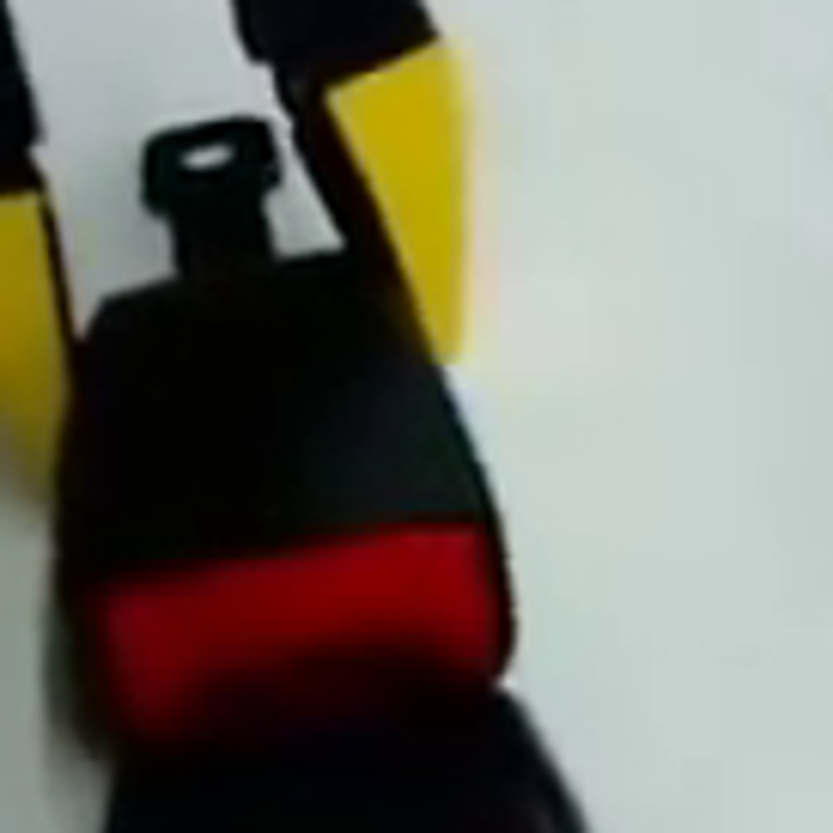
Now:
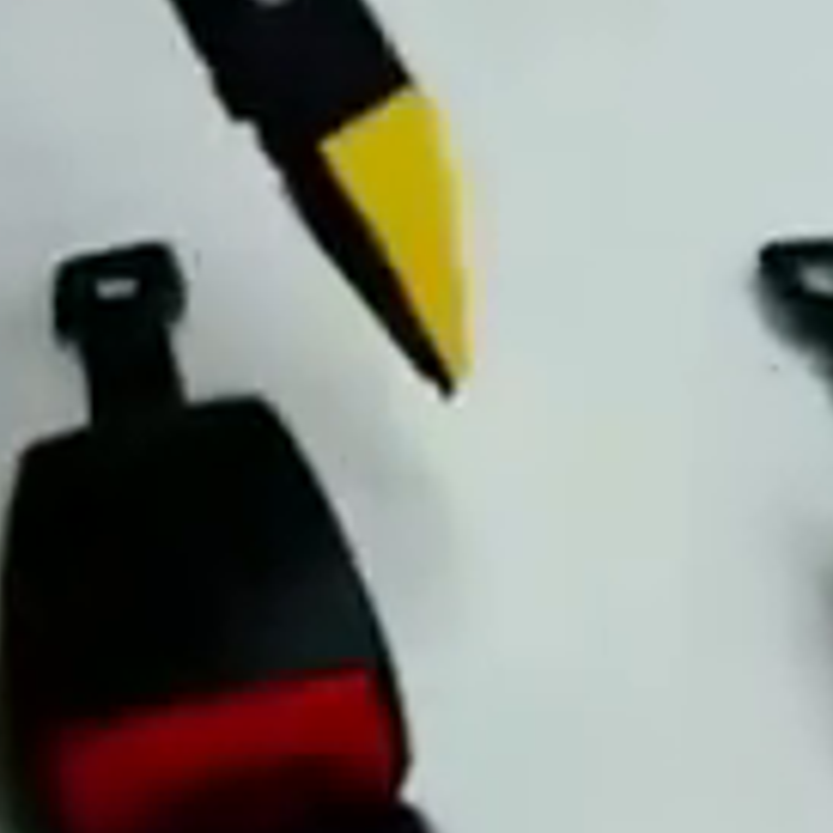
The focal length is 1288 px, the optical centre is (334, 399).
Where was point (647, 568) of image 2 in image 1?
[786, 458]
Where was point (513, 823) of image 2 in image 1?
[629, 721]
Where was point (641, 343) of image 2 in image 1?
[779, 223]
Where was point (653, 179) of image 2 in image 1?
[790, 59]
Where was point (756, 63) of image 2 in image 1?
out of view
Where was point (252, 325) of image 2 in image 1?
hidden
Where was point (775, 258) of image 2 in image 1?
out of view
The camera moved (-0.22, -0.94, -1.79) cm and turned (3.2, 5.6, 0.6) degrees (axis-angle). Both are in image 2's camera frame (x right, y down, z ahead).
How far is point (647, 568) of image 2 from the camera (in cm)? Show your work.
In image 1: (786, 458)
Lens distortion: too large to triangulate
Depth by eye ≈ 20.7 cm
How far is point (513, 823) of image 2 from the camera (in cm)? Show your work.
In image 1: (629, 721)
Lens distortion: too large to triangulate
Depth by eye ≈ 17.2 cm
